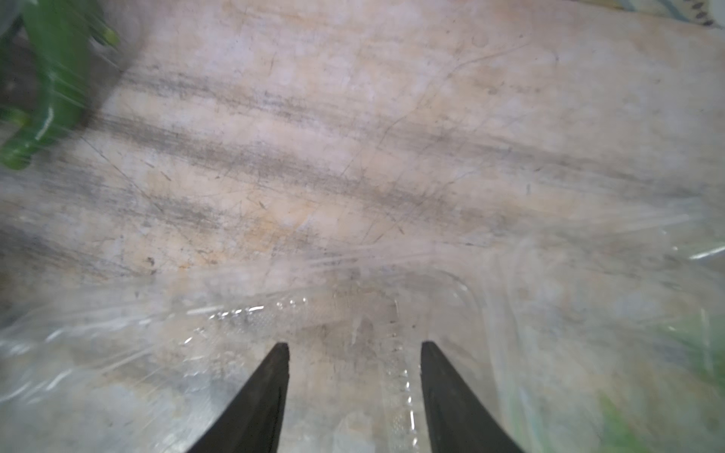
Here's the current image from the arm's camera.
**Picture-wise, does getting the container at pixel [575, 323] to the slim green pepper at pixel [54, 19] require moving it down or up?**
Up

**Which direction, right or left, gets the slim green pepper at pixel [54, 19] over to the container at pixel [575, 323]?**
Right

